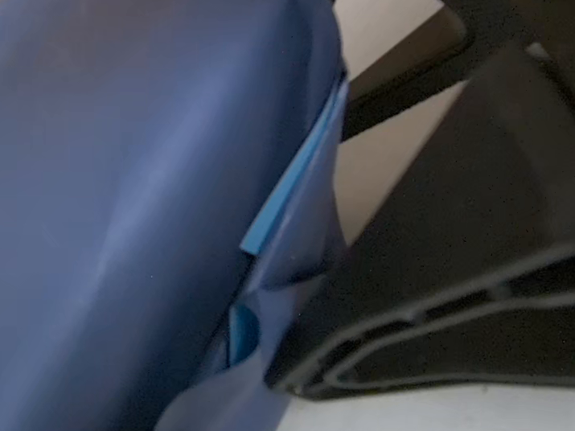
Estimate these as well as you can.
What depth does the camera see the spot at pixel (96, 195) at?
It's 9.0 cm away.
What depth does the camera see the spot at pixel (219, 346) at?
It's 10.8 cm away.
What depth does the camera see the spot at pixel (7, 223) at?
It's 9.1 cm away.
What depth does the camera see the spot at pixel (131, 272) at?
It's 8.8 cm away.
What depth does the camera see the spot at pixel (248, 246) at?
It's 10.8 cm away.
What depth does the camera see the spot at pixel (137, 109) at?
It's 9.7 cm away.
